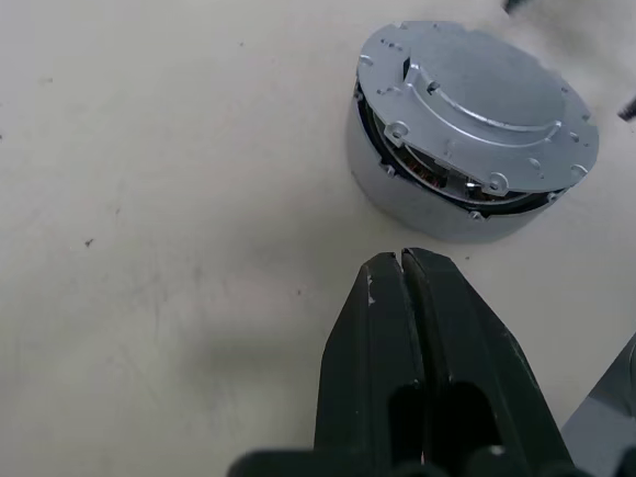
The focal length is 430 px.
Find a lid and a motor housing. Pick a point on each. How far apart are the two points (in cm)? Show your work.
Lid: at (481, 99), depth ≈ 13.7 cm
Motor housing: at (438, 197), depth ≈ 14.3 cm
Offset across the image ≈ 3.4 cm
Depth offset = 14.3 - 13.7 = 0.6 cm
Distance = √(offset across the image² + depth offset²) = √(3.4² + 0.6²) = 3.5 cm
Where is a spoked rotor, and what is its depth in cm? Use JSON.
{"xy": [422, 170], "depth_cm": 14.1}
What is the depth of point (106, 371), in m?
0.12
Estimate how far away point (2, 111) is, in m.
0.15
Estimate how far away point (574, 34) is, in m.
0.25
